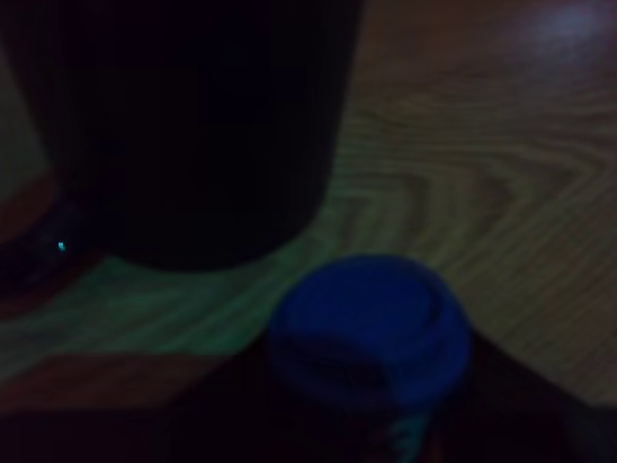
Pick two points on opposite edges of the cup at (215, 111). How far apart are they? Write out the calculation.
Actual size ≈ 6.9 cm
Edge pixels: (29, 111), (341, 111)
Apparent size = 341 − 29 = 312 px
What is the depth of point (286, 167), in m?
0.124
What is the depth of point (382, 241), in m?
0.149
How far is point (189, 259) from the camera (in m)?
0.131
